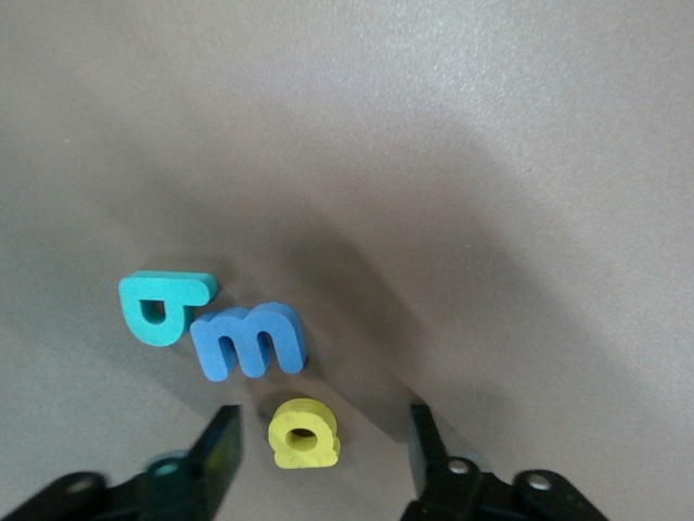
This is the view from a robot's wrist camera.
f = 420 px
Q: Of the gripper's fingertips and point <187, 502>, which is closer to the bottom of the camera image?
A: Point <187, 502>.
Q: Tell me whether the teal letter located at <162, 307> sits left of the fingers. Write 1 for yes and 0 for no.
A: 1
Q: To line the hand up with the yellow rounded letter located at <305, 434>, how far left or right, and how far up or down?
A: Left: 0.3 inches; down: 0.1 inches.
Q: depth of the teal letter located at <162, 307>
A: 5.8 inches.
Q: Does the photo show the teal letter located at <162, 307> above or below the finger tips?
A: Above.
